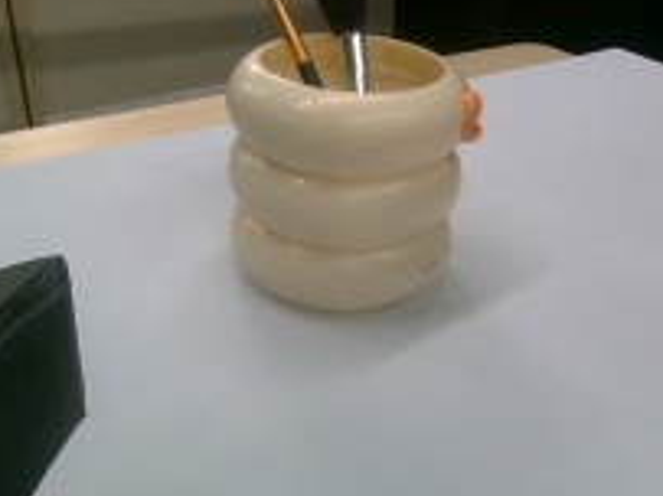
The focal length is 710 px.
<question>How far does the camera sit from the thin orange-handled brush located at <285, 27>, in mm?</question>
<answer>308 millimeters</answer>
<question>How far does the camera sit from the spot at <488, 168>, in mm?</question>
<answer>443 millimeters</answer>
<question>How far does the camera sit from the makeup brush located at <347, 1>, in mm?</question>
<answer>308 millimeters</answer>
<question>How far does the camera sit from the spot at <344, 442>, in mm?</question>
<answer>249 millimeters</answer>
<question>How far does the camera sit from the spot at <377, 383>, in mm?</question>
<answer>275 millimeters</answer>
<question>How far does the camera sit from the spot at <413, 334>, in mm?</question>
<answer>301 millimeters</answer>
